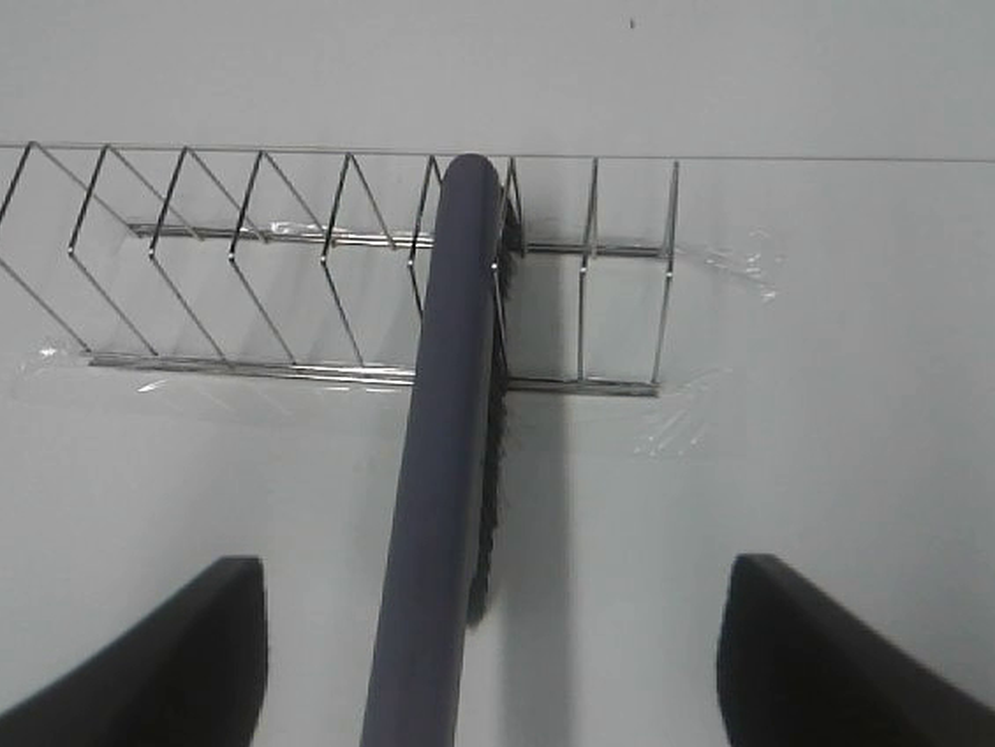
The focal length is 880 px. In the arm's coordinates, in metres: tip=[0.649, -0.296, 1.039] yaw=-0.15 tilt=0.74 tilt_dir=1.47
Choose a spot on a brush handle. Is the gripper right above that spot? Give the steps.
Brush handle: pixel (441, 527)
Spot straight below the gripper: (505, 707)
Gap right in the image ≈ -0.021 m
Gap up in the image ≈ 0.053 m
Image right, in the arm's axes = (cos(yaw), sin(yaw)) = (cos(-0.15), sin(-0.15)) = (0.989, -0.149)
Image up, in the arm's axes = (-sin(yaw), cos(yaw)) = (0.149, 0.989)
Move = gap right × image right + gap up × image up = -0.021 × (0.989, -0.149) + 0.053 × (0.149, 0.989) = (-0.013, 0.056) m
Goal = tip + move = (0.649, -0.296) + (-0.013, 0.056) = (0.636, -0.240) m
Distance to move = √((-0.013)² + 0.056²) = 0.057 m
Lined up (within 0.02 m)? 0.057 ≥ 0.02, so no
